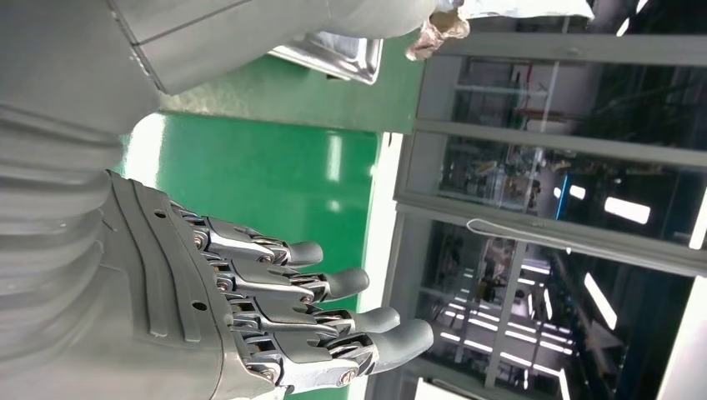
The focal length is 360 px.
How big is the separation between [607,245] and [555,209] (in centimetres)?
39.2

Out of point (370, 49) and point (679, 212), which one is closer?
point (370, 49)

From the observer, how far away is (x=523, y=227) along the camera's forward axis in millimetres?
2488

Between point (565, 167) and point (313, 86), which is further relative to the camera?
point (565, 167)

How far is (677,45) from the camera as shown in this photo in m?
2.16

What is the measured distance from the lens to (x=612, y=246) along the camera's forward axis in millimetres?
2283

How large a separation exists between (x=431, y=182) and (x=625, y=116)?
4.401ft

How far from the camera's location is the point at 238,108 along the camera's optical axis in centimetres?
34.8

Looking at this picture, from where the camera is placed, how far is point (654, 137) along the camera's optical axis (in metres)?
2.27

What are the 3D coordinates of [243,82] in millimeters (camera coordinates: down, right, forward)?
(-118, -106, 348)

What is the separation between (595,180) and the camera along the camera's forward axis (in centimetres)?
242.9

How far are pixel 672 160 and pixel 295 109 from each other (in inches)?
106.24

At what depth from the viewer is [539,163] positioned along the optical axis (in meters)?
2.58

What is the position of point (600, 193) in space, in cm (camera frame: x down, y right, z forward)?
(-7.1, 167.5, 241.8)

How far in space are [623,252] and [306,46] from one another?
2647 mm

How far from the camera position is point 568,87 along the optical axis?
2.49m

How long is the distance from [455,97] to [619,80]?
1.07 meters

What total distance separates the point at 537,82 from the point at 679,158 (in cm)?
98.5

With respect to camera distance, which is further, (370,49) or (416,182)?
(416,182)

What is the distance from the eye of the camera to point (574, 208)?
249.5 cm

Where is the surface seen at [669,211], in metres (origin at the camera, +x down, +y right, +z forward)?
(0.044, 1.991, 2.240)
